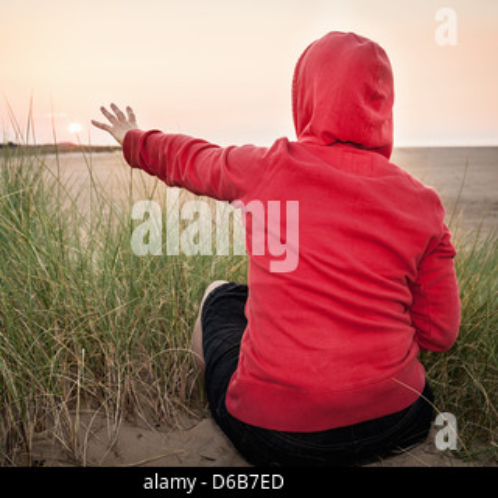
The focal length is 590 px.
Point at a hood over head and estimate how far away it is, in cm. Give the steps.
Pixel: (344, 94)
Endpoints: (329, 33), (358, 147)
Size in pixels = sqrt((358 - 329)^2 + (147 - 33)^2) = 118 px
Physical size: about 26.3 cm
Depth = focal length * physical size / size in pixels = 590 * 26.3 / 118 = 131.5 cm
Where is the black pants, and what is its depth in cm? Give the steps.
Pixel: (285, 442)
Endpoints: (204, 349), (388, 455)
Size in pixels = sqrt((388 - 204)^2 + (455 - 349)^2) = 212 px
Physical size: about 49.2 cm
Depth = focal length * physical size / size in pixels = 590 * 49.2 / 212 = 136.9 cm
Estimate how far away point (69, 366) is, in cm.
167.9
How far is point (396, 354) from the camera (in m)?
1.284
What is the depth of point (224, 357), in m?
1.508
